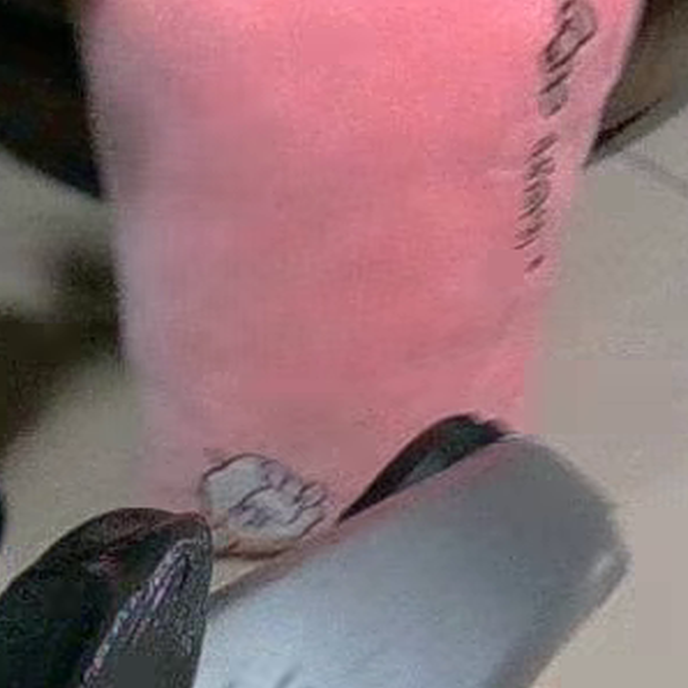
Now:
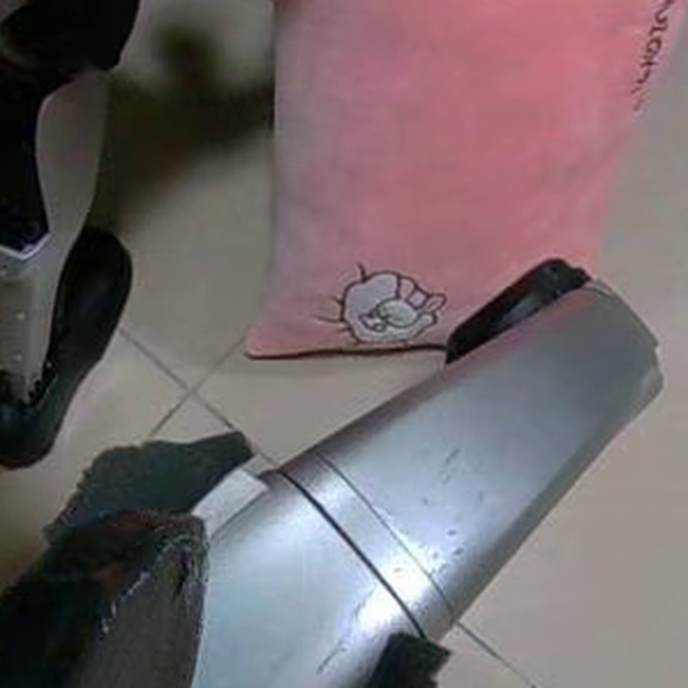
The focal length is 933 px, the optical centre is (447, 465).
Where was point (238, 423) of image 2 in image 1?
hidden
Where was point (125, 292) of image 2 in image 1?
out of view
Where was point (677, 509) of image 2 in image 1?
out of view
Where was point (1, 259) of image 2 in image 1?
out of view
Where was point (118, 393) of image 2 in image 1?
out of view
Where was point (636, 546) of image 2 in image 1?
out of view
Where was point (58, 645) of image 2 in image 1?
on the gripper
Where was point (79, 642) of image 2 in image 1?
on the gripper
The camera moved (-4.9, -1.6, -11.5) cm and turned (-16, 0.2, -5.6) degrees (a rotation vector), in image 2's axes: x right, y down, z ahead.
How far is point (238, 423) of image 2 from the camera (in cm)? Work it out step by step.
Same point in image 1: hidden, so can't triangulate
Depth: about 71.0 cm
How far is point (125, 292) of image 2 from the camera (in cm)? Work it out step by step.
Same point in image 1: out of view, so can't triangulate
Depth: about 71.0 cm
